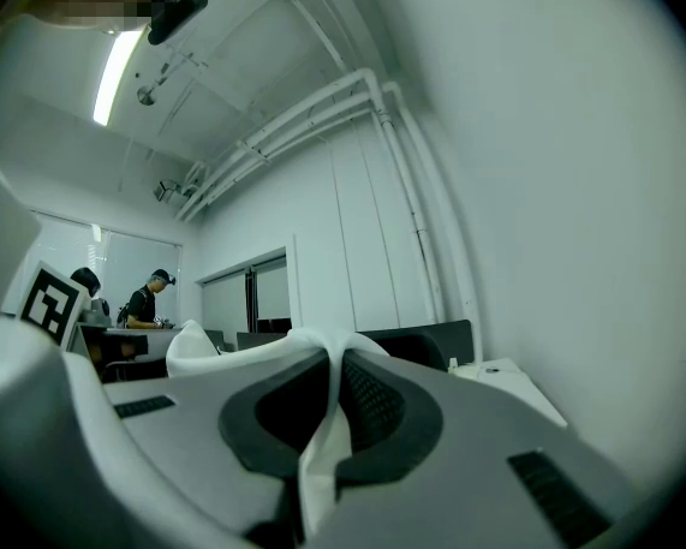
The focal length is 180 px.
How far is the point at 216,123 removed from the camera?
1.627 meters

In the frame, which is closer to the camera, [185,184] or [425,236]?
[425,236]

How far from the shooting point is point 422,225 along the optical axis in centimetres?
103.4

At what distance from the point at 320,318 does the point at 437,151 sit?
5.010 ft

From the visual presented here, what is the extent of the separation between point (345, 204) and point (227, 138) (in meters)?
2.153

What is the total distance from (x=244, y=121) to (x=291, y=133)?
1060 mm

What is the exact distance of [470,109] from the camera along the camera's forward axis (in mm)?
599

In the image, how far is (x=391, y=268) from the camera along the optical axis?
116.7 cm

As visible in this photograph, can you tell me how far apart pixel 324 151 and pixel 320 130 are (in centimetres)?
21.2

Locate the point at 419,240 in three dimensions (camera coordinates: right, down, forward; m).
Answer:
(0.463, -0.198, 1.030)

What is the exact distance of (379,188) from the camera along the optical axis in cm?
123.8

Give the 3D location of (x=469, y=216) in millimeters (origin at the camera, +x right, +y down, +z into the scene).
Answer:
(787, -347, 963)

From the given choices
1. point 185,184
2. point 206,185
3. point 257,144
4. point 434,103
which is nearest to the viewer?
point 434,103

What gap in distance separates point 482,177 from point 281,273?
184.4 centimetres

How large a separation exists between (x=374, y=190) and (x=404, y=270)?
0.635m

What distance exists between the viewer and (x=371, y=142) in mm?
1286

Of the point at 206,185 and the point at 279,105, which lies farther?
the point at 206,185

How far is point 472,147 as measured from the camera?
0.775 m

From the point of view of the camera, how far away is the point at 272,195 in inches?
69.50

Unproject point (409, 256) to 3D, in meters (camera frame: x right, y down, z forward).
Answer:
(0.423, -0.112, 1.118)

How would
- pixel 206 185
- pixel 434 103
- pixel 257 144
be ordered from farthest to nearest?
pixel 206 185 → pixel 257 144 → pixel 434 103

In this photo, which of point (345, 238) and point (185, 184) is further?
point (185, 184)

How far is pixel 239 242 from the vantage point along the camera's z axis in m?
1.955
